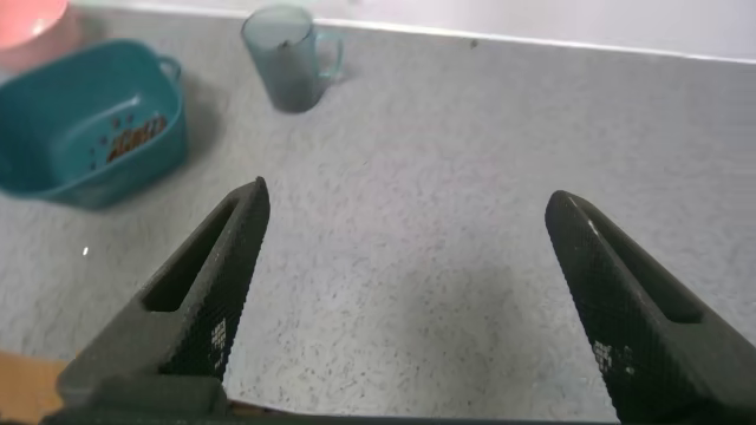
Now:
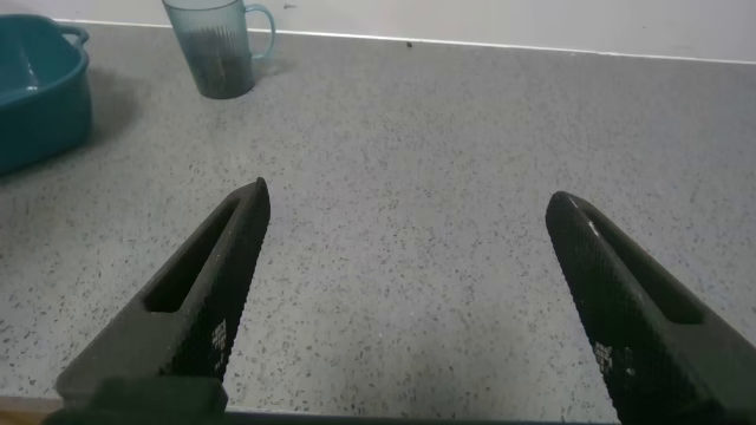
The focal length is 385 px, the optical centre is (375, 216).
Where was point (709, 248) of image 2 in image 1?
[731, 317]
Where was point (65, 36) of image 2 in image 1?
[162, 66]
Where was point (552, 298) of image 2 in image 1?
[565, 353]
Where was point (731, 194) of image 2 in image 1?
out of view
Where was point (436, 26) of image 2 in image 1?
[505, 22]
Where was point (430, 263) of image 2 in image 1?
[465, 309]
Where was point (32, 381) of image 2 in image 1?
hidden
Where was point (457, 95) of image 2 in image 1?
[516, 114]
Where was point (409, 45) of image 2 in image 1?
[473, 44]
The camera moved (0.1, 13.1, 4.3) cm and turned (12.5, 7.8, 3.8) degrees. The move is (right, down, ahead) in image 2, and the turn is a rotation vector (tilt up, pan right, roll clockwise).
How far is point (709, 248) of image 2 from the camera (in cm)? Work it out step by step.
In image 1: (731, 317)
Lens distortion: small
Without the rotation = (731, 317) rotated by (-12.5, -7.8, -3.8) degrees = (673, 374)
Shift in y = 374 - 248 = 126 px
Pixels from centre = 374 - 216 = 158 px
Depth = (focal length * move down - pixels from centre * move ahead) / shift = (385 * 13.1 - 158 * 4.3) / 126 = (5043.5 - 679.4) / 126 = 4364.1 / 126 = 34.6 cm
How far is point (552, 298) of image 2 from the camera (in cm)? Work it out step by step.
In image 1: (565, 353)
Lens distortion: small
Without the rotation = (565, 353) rotated by (-12.5, -7.8, -3.8) degrees = (531, 433)
Shift in y = 433 - 298 = 135 px
Pixels from centre = 433 - 216 = 217 px
Depth = (focal length * move down - pixels from centre * move ahead) / shift = (385 * 13.1 - 217 * 4.3) / 135 = (5043.5 - 933.1) / 135 = 4110.4 / 135 = 30.4 cm
